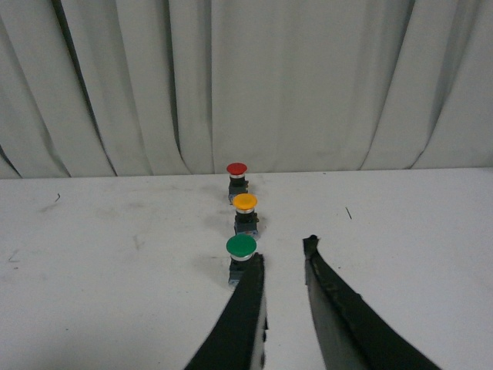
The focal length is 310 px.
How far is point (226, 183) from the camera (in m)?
0.676
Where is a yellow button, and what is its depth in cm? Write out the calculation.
Location: (245, 202)
Opposite edges: (233, 201), (256, 201)
Apparent span = 256 - 233 = 23 px
Real span ≈ 3.7 cm
Depth = focal length * real span / apparent span = 310 * 3.7 / 23 = 49.9 cm
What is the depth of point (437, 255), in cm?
47.1
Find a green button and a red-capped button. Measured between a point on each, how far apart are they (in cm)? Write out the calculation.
Green button: at (242, 244), depth ≈ 38.9 cm
Red-capped button: at (236, 169), depth ≈ 57.3 cm
Difference across the image ≈ 10.8 cm
Depth difference = 57.3 - 38.9 = 18.4 cm
Straight-line distance = sqrt(difference across the image^2 + depth difference^2) = sqrt(10.8^2 + 18.4^2) = 21.3 cm
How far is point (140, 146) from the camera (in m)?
0.665
